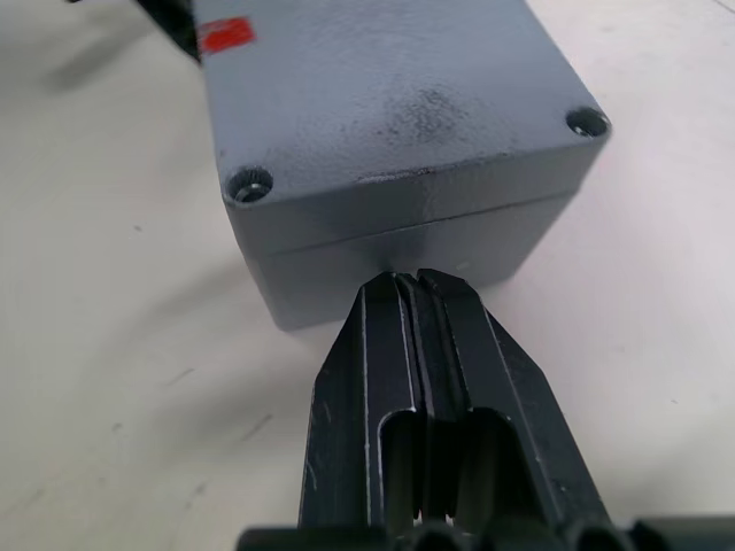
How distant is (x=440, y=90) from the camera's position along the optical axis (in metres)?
0.08

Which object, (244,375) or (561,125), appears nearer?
(561,125)

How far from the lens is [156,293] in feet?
0.37

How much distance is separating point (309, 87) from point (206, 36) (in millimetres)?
25

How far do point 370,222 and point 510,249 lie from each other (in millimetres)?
40

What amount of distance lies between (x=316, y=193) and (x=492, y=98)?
3.6 centimetres

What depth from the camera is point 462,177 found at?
0.07 m

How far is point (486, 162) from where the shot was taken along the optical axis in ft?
0.24

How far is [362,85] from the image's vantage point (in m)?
0.08

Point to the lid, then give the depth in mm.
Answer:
(379,86), 79 mm

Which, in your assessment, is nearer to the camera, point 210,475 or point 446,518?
point 446,518

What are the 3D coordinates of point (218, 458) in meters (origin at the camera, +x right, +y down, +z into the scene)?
(-0.032, 0.041, 0.098)

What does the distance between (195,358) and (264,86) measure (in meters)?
0.07

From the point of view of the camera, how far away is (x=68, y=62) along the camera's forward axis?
14.9 centimetres

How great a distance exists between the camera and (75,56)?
0.15 meters

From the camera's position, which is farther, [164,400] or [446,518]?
[164,400]

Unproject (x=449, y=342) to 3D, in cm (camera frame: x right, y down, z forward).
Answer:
(1.3, 1.1, 7.1)

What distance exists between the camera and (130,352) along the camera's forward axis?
10.7 cm
